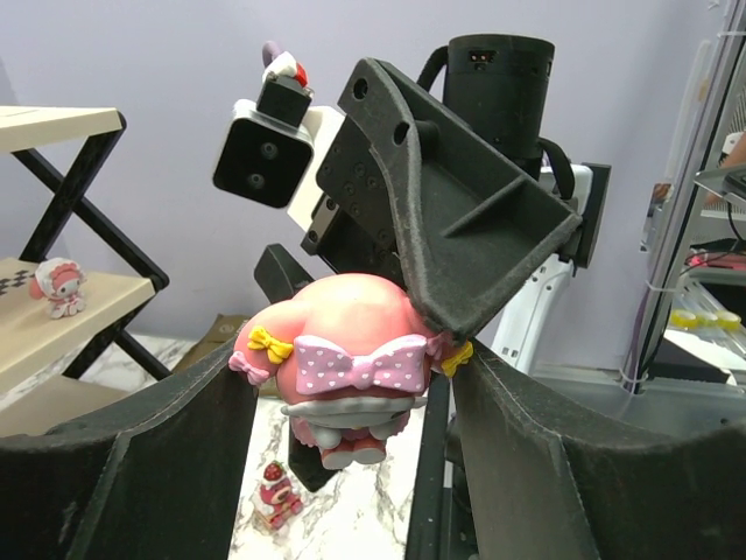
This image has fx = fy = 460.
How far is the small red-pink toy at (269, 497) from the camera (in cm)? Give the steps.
Physical span ~ 4.8 cm
Edge pixels: (254, 506), (291, 486)
Apparent span = sqrt((291 - 254)**2 + (506 - 486)**2) = 42 px
Depth = focal length * physical span / apparent span = 460 * 4.8 / 42 = 52.6 cm
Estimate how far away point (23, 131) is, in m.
0.401
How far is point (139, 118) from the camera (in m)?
0.743
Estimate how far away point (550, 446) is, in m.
0.064
